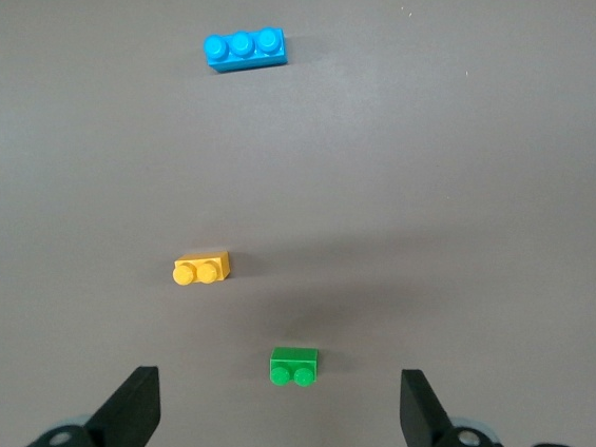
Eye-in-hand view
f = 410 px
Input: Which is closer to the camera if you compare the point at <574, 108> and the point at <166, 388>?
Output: the point at <574, 108>
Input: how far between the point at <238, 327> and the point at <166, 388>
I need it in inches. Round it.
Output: 6 in
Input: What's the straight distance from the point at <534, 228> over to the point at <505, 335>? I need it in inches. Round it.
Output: 6 in
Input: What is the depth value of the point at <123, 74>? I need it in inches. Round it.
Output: 21 in
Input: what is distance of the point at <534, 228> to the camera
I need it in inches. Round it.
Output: 21 in
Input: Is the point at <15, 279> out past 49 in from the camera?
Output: no
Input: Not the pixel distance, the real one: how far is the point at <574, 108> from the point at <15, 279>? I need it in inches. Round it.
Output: 32 in
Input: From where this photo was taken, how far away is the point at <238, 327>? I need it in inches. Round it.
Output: 23 in
